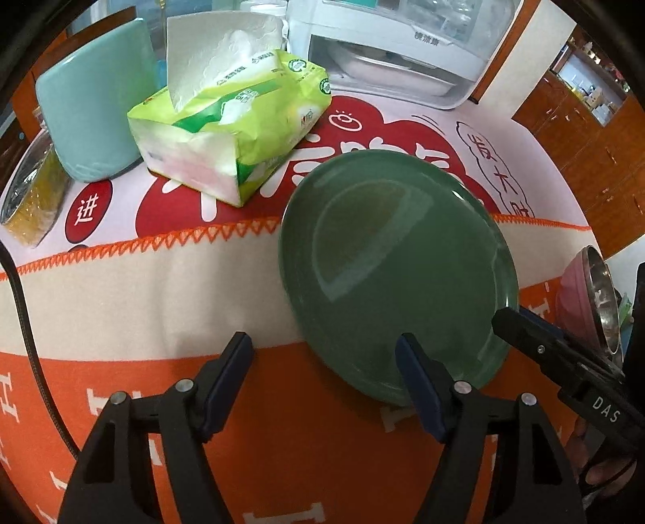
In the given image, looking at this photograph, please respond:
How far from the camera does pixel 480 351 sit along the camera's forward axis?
13.4 centimetres

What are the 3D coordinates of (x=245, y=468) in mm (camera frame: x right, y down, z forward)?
(-40, 102, 96)

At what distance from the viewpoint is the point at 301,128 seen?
14.9cm

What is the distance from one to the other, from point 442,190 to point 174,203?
0.664 feet

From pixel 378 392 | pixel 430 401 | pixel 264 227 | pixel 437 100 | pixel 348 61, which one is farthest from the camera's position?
pixel 437 100

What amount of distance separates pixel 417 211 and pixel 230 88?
0.15m

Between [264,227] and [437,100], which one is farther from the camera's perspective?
[437,100]

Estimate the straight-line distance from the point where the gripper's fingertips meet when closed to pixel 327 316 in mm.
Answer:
13

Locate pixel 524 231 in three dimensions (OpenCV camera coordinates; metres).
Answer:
(0.230, -0.048, 0.208)

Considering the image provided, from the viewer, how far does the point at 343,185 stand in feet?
0.52

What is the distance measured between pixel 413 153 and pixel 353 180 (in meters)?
0.10

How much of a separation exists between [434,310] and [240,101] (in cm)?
17.0

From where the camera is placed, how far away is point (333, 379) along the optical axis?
12.4cm

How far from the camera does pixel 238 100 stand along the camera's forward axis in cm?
10.8

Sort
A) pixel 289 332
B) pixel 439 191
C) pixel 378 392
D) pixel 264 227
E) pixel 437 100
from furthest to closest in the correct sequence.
pixel 437 100, pixel 439 191, pixel 264 227, pixel 289 332, pixel 378 392

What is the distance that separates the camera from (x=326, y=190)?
15.2cm

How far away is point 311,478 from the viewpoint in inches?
3.91

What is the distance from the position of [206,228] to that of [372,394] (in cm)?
13.4

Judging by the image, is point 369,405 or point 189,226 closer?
point 369,405

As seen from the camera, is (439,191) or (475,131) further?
(475,131)

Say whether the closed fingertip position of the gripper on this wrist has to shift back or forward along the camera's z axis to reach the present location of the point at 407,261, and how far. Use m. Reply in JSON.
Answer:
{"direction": "forward", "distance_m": 0.023}

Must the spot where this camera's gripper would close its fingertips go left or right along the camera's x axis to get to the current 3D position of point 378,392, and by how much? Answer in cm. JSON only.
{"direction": "right", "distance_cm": 2.8}

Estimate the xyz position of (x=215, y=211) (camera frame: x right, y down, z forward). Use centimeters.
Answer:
(-6.8, -4.0, 14.8)

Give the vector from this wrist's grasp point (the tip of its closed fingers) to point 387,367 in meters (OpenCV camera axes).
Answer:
(0.037, 0.017, -0.005)

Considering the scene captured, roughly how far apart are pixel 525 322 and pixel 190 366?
7.41 inches

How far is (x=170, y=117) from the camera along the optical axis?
98 mm

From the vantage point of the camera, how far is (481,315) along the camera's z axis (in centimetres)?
14.6
